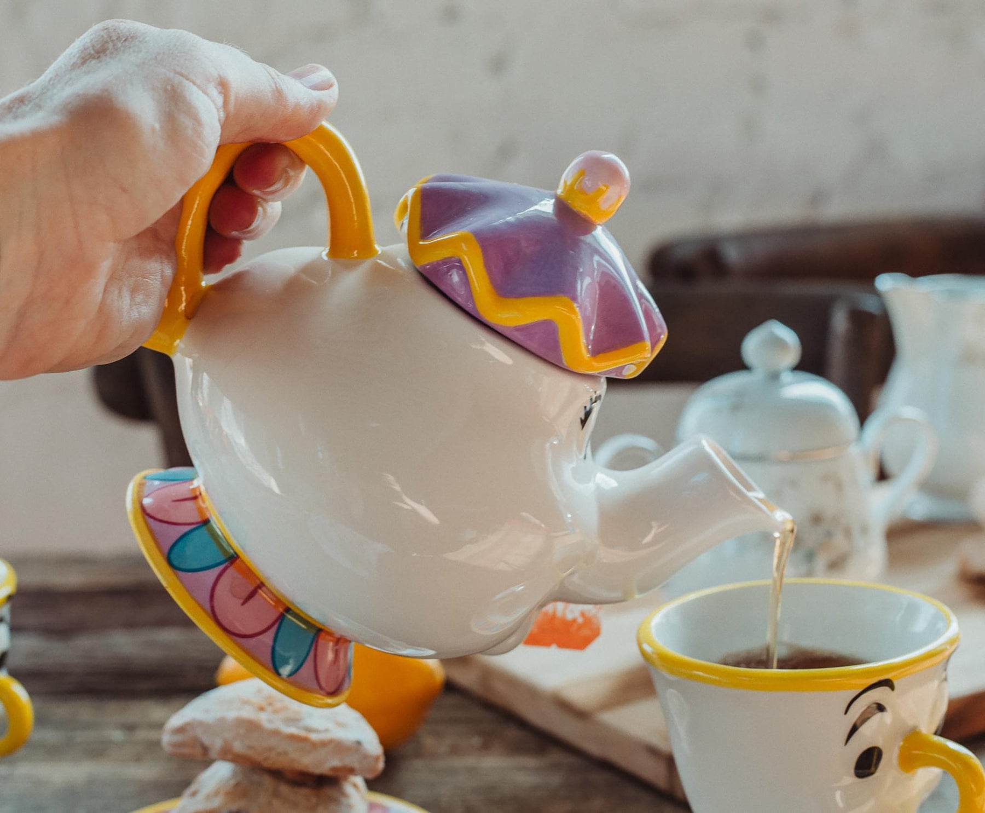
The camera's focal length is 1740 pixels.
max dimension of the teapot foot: 10.7 centimetres
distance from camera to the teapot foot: 60.6 centimetres
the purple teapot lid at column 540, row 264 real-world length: 9.9 centimetres
